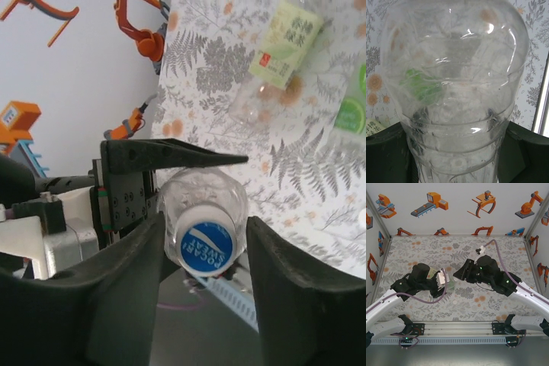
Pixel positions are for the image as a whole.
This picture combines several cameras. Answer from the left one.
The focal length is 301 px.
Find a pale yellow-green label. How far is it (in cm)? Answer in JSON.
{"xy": [287, 33], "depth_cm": 39.2}
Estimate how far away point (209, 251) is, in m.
0.139
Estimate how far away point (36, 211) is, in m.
0.144
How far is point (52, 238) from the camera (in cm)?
14.2
